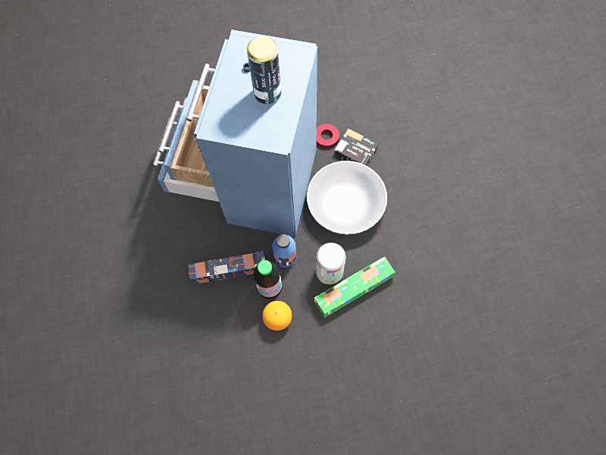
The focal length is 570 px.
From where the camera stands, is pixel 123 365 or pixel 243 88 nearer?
pixel 243 88

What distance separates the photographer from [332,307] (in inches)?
52.34

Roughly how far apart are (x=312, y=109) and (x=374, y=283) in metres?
0.426

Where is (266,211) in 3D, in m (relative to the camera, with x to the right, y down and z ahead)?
(-0.085, -0.036, 1.325)

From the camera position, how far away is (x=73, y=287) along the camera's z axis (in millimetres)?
1398

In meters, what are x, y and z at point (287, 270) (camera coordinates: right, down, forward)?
(-0.038, 0.105, 1.406)

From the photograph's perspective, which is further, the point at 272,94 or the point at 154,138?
the point at 154,138

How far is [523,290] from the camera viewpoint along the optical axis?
1.379m

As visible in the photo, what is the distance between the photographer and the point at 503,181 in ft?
4.875

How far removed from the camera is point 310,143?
1352 millimetres

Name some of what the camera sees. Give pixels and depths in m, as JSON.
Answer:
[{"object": "bottle", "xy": [284, 250], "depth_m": 1.322}, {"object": "box", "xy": [224, 268], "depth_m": 1.364}, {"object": "can", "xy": [330, 263], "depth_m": 1.283}, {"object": "bowl", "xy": [347, 197], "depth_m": 1.471}]

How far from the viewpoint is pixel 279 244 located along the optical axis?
1.306 metres

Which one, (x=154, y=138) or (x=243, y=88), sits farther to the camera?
(x=154, y=138)

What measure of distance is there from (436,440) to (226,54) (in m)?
0.928

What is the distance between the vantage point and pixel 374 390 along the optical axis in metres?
1.298

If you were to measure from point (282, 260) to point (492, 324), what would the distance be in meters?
0.516

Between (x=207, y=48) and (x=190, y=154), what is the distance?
47.9 cm

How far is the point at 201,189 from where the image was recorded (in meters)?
1.333
